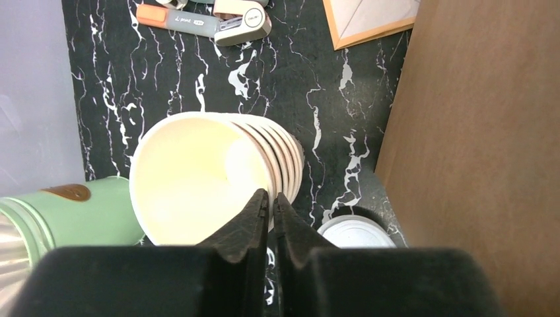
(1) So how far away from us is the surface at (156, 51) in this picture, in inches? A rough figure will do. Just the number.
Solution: 15
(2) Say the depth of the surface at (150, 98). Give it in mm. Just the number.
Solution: 380
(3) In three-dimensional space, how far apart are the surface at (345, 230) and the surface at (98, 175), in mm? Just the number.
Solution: 357
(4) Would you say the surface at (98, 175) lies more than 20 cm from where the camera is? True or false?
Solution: true
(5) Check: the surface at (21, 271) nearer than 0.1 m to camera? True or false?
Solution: false
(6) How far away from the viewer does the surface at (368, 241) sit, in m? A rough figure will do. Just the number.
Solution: 0.30
